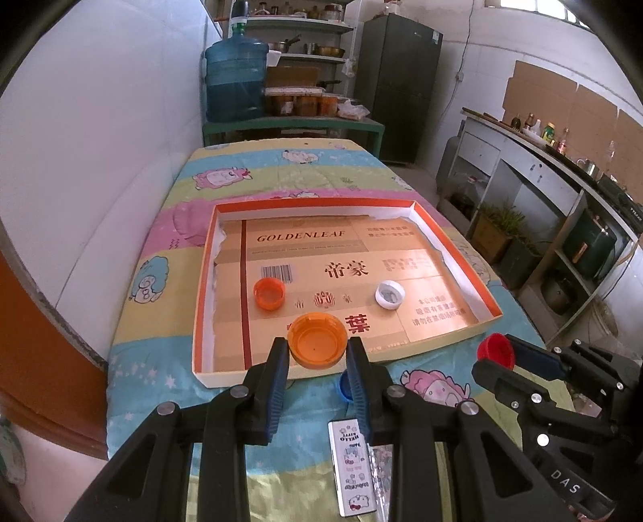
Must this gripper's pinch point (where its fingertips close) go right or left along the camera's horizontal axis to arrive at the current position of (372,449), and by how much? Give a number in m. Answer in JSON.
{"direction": "right", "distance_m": 0.037}

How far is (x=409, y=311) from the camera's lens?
0.25m

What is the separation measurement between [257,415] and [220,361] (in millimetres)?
137

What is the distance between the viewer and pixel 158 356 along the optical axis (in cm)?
18.1

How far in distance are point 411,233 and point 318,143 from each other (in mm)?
465

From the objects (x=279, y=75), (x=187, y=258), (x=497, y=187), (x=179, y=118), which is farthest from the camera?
(x=497, y=187)

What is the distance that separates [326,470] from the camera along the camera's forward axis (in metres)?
0.14

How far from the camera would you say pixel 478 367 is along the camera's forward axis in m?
0.12

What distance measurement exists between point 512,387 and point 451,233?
33.1cm

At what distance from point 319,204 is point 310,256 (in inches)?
3.68

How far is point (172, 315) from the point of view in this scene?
0.21 meters

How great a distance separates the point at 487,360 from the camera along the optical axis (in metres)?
0.12

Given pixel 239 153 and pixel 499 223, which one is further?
pixel 499 223

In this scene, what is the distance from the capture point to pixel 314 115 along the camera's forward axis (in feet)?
3.08

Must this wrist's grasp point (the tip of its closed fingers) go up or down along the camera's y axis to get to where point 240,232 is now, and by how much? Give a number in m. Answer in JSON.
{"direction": "up", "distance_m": 0.096}

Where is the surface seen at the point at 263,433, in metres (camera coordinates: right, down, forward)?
(-0.017, 0.048, 0.065)

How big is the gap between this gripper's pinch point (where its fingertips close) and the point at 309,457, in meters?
0.10

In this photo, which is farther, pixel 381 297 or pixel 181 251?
pixel 181 251

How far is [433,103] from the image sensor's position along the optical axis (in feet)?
5.63

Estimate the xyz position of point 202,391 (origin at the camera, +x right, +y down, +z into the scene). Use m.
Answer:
(-0.093, 0.089, 0.168)

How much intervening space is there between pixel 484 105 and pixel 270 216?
82.87 inches

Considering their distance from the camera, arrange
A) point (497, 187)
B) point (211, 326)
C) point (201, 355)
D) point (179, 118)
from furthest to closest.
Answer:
point (497, 187) > point (179, 118) > point (211, 326) > point (201, 355)

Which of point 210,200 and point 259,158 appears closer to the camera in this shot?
point 210,200

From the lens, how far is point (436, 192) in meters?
1.78

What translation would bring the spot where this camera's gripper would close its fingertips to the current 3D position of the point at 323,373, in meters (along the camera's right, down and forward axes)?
(0.004, 0.040, 0.057)

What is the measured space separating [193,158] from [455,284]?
0.65m

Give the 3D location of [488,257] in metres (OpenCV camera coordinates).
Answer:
(0.971, -0.129, 1.173)
